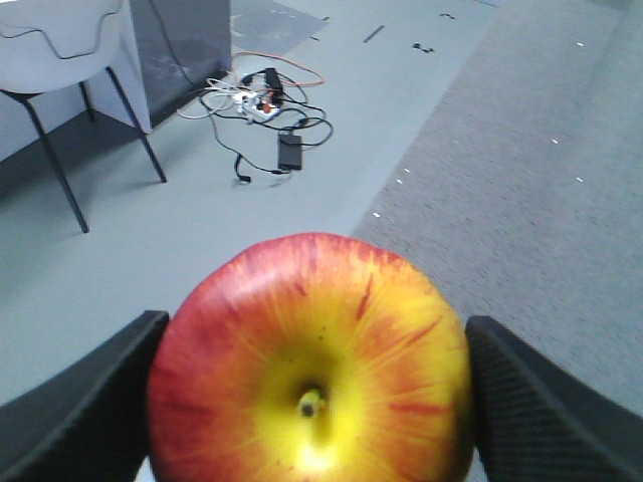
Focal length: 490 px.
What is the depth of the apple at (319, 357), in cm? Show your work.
True span ≈ 6.4 cm
Edges: (155, 357), (468, 357)
Span in pixels = 468 - 155 = 313 px
Distance = focal length * true span / span in pixels = 490 * 6.4 / 313 = 10.0 cm
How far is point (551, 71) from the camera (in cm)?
105.6
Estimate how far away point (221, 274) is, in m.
0.11
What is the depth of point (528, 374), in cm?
8.6
